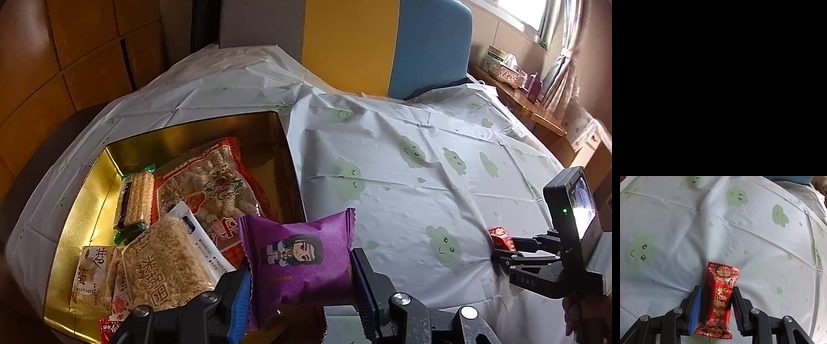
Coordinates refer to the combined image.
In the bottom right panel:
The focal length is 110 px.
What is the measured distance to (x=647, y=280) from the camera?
0.342ft

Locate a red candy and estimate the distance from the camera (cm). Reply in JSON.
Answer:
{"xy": [719, 301], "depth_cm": 10.3}

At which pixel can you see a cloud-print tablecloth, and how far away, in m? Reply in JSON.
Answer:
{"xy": [685, 226], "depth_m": 0.140}

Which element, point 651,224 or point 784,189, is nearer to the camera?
point 651,224

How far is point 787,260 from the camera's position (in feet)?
0.539

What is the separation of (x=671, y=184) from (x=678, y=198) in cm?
4.7

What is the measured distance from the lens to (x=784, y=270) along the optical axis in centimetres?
15.5

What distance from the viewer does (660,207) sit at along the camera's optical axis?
0.460 feet

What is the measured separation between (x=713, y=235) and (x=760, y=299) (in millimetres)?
101

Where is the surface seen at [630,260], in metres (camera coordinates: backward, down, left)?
(-0.104, 0.001, 0.113)

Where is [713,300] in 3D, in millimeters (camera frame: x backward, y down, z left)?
(-103, 38, 9)

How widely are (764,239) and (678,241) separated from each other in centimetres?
12.3

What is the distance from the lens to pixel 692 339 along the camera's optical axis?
94mm

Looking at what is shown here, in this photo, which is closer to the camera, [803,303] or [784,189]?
[803,303]

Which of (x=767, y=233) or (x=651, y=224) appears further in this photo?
(x=767, y=233)

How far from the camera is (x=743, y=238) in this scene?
15.6 cm

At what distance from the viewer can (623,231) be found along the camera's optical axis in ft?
0.367

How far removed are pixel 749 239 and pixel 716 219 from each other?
0.180 feet

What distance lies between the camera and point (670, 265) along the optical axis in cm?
11.8
